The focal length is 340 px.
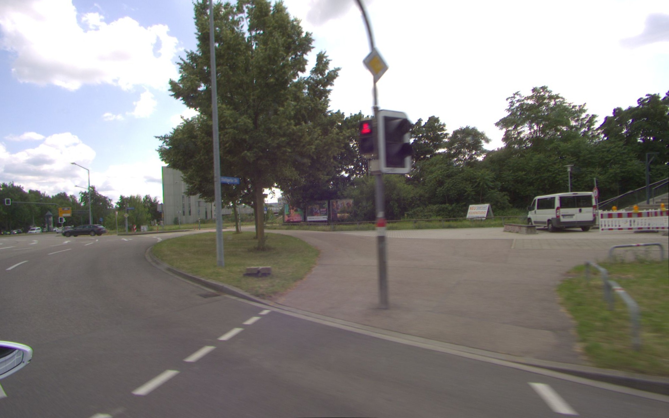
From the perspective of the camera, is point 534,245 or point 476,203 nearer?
point 534,245

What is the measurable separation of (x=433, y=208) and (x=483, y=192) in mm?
6077

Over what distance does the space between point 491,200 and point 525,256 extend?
100 ft

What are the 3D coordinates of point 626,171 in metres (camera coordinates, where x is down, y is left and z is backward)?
(-4.17, -28.89, -33.93)

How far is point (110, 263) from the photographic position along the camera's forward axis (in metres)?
12.7

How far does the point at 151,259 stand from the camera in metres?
14.2

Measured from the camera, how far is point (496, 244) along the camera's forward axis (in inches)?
558

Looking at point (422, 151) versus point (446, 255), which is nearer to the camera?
point (446, 255)

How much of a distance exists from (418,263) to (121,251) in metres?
15.2

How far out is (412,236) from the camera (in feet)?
72.6

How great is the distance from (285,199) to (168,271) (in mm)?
41176

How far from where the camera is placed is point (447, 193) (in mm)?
42539

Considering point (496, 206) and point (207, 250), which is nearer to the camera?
point (207, 250)

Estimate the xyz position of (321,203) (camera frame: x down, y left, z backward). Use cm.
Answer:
(-154, 185, -4795)

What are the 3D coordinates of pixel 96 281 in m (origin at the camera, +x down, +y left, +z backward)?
(1.67, 6.25, -8.96)

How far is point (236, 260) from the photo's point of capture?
12717 mm

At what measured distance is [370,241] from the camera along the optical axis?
18.7 metres

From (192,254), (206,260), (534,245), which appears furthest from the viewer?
(192,254)

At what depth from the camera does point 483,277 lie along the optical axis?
26.0 feet

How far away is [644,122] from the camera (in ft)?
112

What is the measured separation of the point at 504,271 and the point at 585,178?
36257mm

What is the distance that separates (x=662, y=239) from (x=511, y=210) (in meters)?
25.3

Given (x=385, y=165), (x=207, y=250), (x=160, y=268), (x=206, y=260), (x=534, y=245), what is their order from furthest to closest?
(x=207, y=250) → (x=534, y=245) → (x=206, y=260) → (x=160, y=268) → (x=385, y=165)
